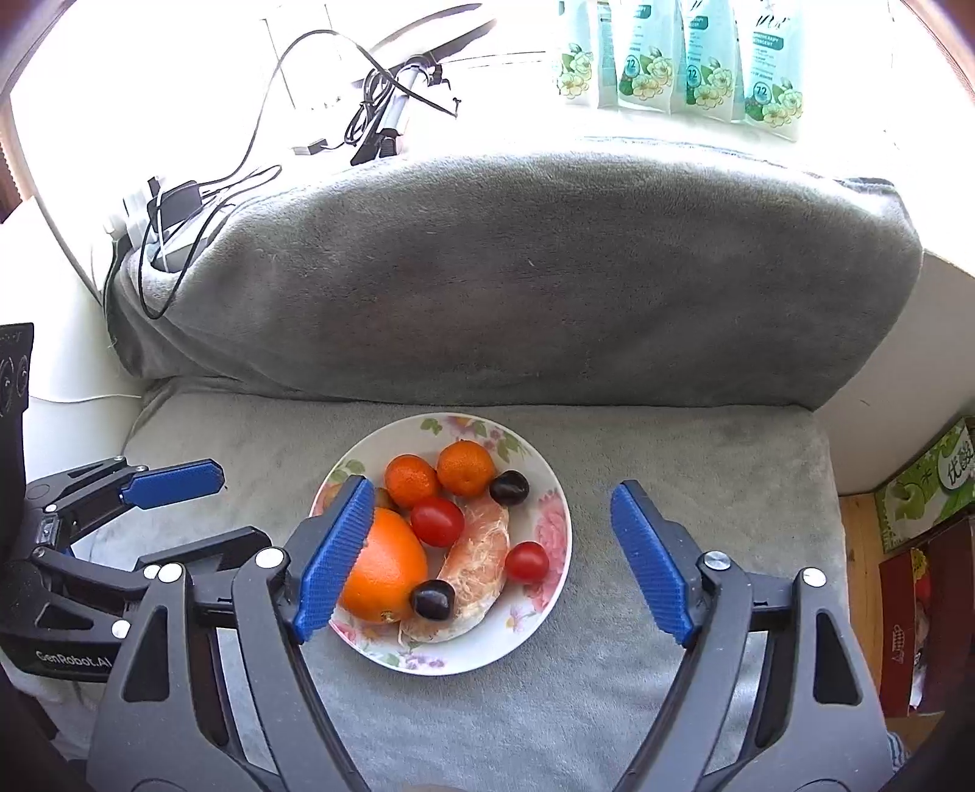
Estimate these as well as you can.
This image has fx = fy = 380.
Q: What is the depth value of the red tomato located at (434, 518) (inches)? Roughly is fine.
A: Around 8 in
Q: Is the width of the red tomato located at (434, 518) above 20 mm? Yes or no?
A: Yes
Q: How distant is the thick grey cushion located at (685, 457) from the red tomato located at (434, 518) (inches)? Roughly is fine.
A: Around 7 in
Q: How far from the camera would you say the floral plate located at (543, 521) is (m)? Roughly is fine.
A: Around 0.22 m
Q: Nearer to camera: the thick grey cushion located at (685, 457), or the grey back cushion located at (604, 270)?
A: The grey back cushion
